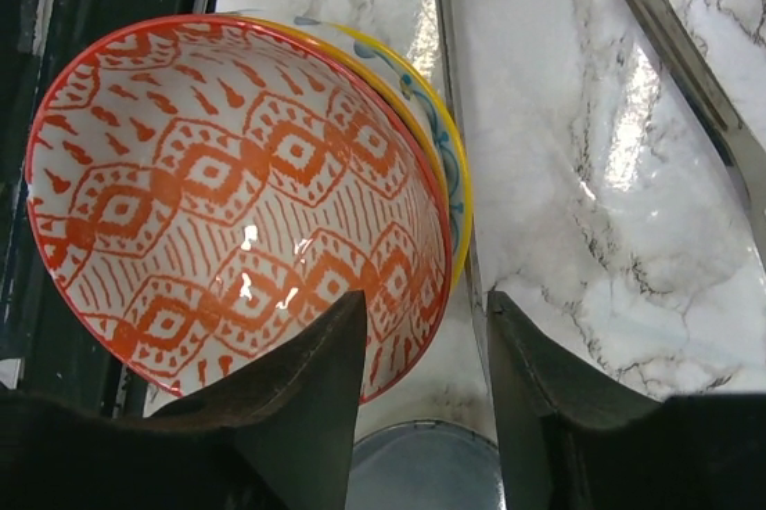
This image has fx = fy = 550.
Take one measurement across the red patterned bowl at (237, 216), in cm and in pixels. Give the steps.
True size ≈ 12.1 cm
Opposite edges: (28, 198), (472, 214)
Size in pixels = √((472 − 28)² + (214 − 198)²) = 444 px
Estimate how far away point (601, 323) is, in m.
0.219
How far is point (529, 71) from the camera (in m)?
0.217
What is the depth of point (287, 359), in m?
0.096
